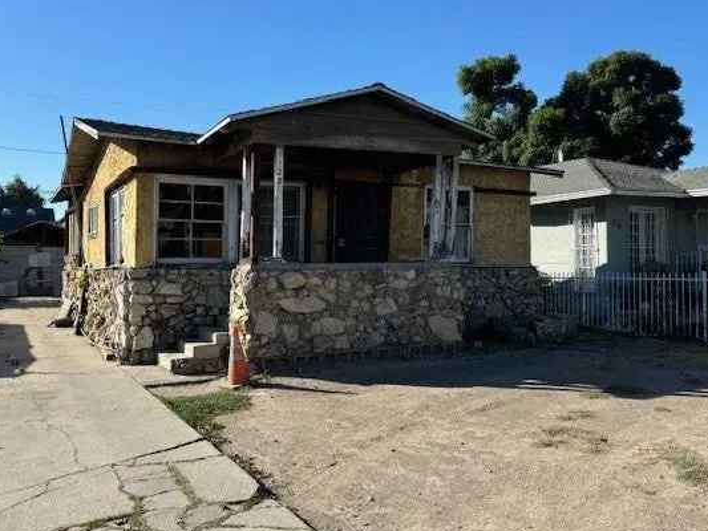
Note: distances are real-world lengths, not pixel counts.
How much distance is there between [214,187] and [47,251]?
69.7 ft

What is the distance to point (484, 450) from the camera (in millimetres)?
5779

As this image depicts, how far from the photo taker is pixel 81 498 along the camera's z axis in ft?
15.0

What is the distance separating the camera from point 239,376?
341 inches

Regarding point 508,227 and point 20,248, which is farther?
point 20,248

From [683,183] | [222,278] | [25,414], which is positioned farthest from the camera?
[683,183]

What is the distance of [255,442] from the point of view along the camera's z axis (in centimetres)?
609

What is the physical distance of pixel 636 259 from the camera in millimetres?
17114

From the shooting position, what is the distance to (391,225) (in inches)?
515

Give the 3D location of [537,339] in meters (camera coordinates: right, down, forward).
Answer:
(3.61, 1.45, 12.66)

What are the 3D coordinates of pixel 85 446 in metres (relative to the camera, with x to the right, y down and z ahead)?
(-2.52, 1.70, 5.90)

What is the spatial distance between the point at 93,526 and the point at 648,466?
14.1 feet

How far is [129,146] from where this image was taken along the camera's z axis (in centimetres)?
1087

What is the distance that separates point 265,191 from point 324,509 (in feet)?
27.2

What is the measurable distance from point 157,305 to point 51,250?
21954 millimetres

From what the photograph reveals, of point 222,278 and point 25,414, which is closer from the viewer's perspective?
point 25,414

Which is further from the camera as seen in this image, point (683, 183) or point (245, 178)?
point (683, 183)

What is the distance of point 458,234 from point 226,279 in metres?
5.54

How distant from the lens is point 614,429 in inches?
255

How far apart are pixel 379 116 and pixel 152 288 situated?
473 cm

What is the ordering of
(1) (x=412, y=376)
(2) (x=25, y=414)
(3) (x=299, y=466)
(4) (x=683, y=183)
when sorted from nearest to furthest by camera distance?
(3) (x=299, y=466) → (2) (x=25, y=414) → (1) (x=412, y=376) → (4) (x=683, y=183)

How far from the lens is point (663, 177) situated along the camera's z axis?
19.0m

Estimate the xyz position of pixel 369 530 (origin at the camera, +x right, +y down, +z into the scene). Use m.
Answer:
(0.10, 1.74, 4.17)
